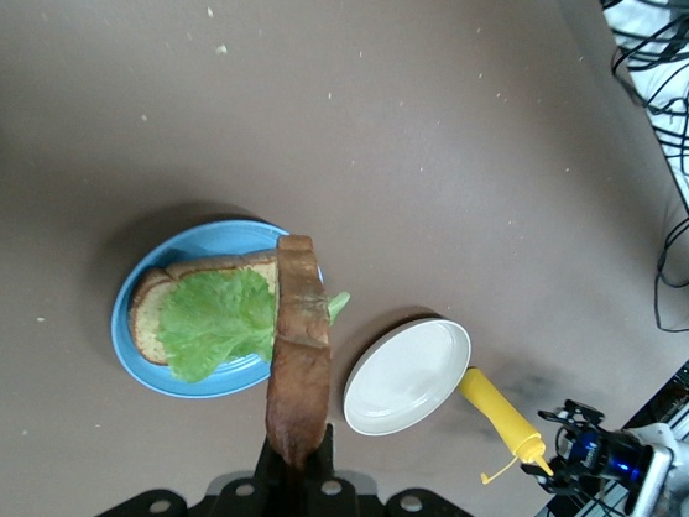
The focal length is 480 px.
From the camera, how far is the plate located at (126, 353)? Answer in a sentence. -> The camera is separated from the plate located at (126, 353) by 0.423 metres.
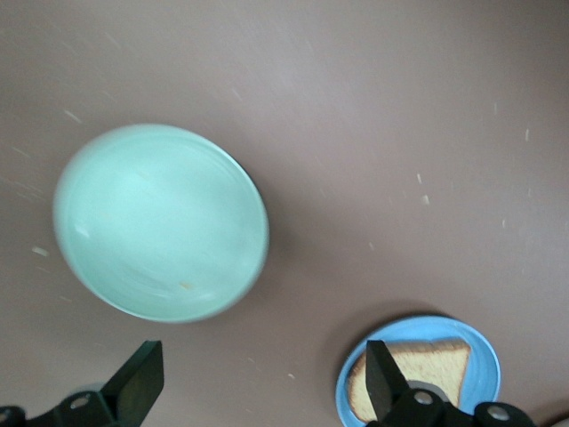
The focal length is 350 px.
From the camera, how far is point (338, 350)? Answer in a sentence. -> The camera is separated from point (338, 350) by 0.415 metres.
